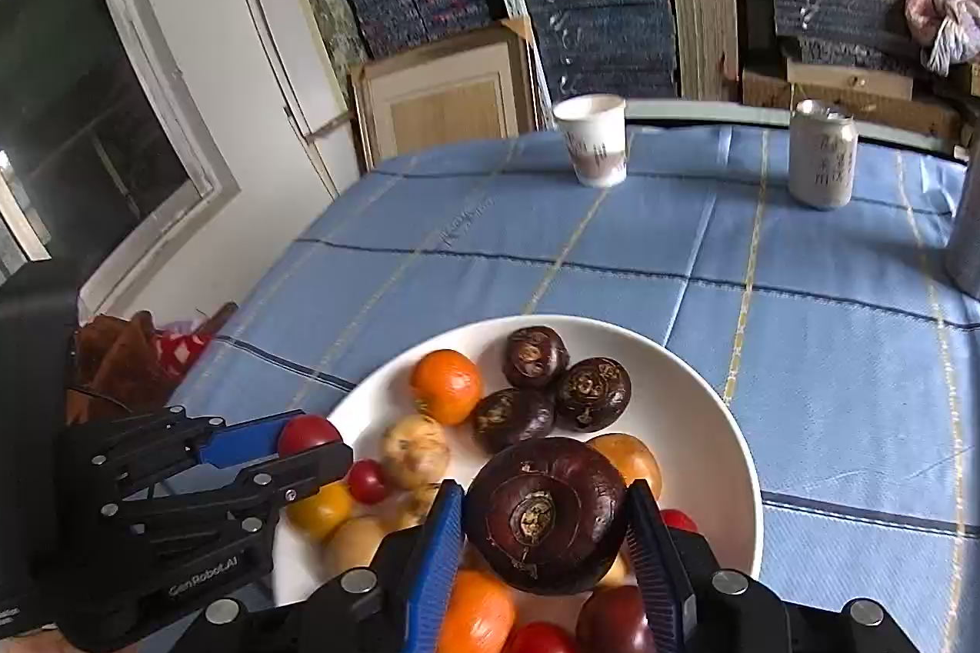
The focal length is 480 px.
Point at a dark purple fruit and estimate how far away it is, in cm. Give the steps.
Pixel: (541, 506)
Edge pixels: (544, 438), (544, 594)
Size in the image = 594 - 438 = 156 px
Physical size ≈ 3.9 cm
Depth = focal length * physical size / size in the image = 480 * 3.9 / 156 = 12.0 cm
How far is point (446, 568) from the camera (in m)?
0.10
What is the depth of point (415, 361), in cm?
30.2
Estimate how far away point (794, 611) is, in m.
0.07
